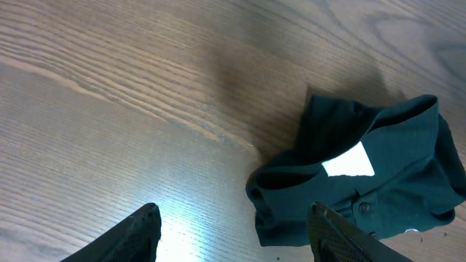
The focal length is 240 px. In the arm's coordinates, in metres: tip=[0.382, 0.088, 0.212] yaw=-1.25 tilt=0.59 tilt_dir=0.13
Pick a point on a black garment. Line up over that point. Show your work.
Black garment: at (398, 200)
Going straight down, the gripper lands at: (213, 176)
Offset right in the image ≈ 0.198 m
Offset up in the image ≈ -0.022 m
Image right, in the arm's axes = (cos(yaw), sin(yaw)) = (cos(-1.25), sin(-1.25)) = (0.315, -0.949)
Image up, in the arm's axes = (-sin(yaw), cos(yaw)) = (0.949, 0.315)
Move = offset right × image right + offset up × image up = 0.198 × (0.315, -0.949) + (-0.022) × (0.949, 0.315) = (0.041, -0.195) m
Goal = tip + move = (0.382, 0.088) + (0.041, -0.195) = (0.423, -0.107) m
Length of the move = √(0.041² + (-0.195)²) = 0.199 m
Lined up before the move (within 0.02 m)? 0.199 ≥ 0.02, so no
